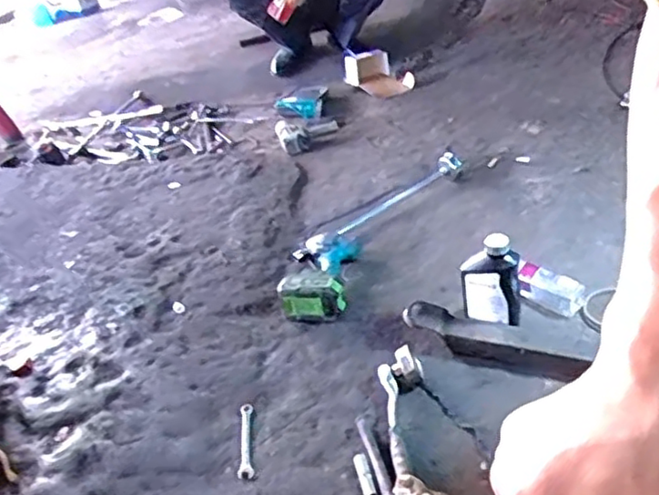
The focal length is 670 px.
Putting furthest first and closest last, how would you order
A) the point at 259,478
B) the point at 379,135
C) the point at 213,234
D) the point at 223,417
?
the point at 379,135
the point at 213,234
the point at 223,417
the point at 259,478

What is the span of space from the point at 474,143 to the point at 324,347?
0.965 meters

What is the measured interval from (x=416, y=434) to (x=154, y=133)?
1.754 m

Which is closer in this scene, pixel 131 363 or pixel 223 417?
pixel 223 417

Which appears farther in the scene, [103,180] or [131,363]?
[103,180]

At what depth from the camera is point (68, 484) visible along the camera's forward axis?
1148 millimetres

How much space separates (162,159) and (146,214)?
1.364 feet

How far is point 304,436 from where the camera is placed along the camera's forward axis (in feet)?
3.952

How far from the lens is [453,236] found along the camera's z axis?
1.664m

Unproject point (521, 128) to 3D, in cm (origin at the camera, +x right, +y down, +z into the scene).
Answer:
(61.8, -38.4, 211.4)

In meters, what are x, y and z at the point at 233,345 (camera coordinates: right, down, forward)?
(-0.201, 0.206, 1.416)

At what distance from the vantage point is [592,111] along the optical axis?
208.8cm

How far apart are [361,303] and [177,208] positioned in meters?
0.704

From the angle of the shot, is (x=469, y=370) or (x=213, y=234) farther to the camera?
(x=213, y=234)

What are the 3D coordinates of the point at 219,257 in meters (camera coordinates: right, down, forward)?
(-0.275, 0.025, 1.697)

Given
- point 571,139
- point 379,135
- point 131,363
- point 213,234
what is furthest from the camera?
point 379,135

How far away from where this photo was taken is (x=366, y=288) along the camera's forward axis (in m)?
1.535

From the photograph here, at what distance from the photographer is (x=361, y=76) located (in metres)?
2.667

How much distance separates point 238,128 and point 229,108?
0.587 ft

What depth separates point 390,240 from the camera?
1.706 m

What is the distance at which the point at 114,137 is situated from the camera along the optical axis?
100.47 inches

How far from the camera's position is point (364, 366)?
132.8 cm

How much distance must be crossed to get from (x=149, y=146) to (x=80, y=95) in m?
0.507
